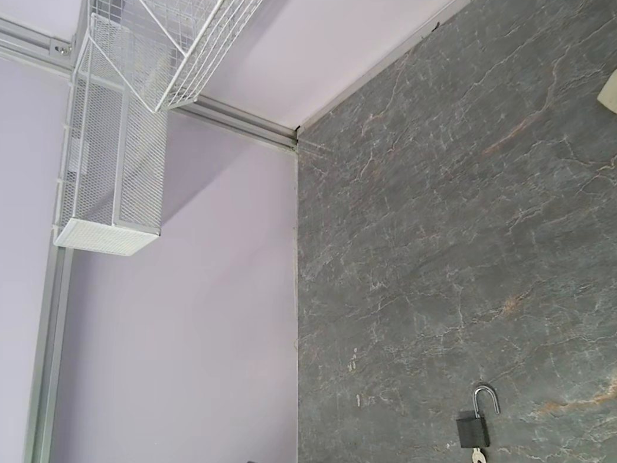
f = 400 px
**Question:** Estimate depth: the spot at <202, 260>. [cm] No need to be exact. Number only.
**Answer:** 72

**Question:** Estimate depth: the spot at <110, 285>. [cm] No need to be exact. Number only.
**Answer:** 63

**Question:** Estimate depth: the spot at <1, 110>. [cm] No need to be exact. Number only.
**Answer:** 62

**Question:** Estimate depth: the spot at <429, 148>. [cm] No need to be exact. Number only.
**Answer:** 54

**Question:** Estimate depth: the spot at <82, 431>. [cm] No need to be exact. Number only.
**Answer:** 56

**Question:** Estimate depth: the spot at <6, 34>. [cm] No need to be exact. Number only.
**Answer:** 63

